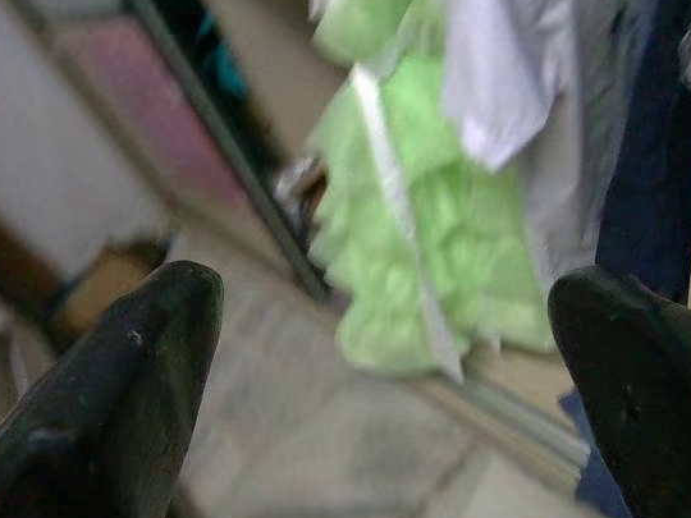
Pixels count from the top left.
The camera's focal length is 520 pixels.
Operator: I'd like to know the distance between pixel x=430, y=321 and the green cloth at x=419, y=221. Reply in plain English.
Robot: Roughly 18.0 cm in a straight line.
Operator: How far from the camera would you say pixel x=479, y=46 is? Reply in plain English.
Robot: Approximately 37.6 cm.
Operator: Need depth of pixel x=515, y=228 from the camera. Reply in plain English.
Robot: 57.3 cm.
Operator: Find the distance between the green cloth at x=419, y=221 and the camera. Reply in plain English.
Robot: Estimated at 67.6 cm.
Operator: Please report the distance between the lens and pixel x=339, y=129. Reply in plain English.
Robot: Roughly 67.8 cm.
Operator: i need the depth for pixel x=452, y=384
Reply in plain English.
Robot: Looks like 91.2 cm.
